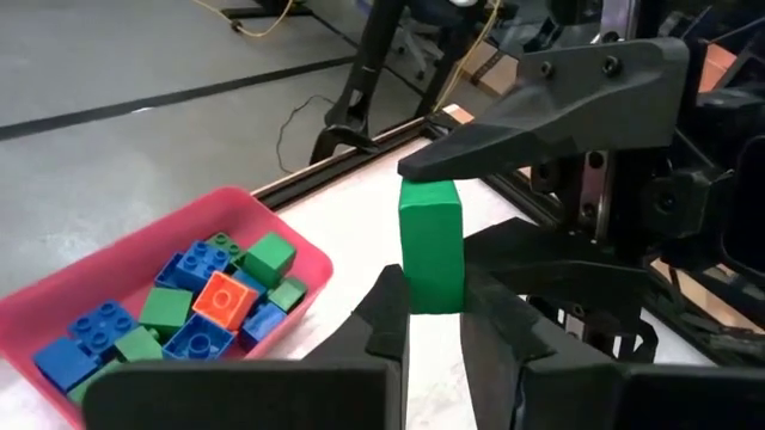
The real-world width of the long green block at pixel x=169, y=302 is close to 31 mm.
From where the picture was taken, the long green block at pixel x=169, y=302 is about 281 mm away.
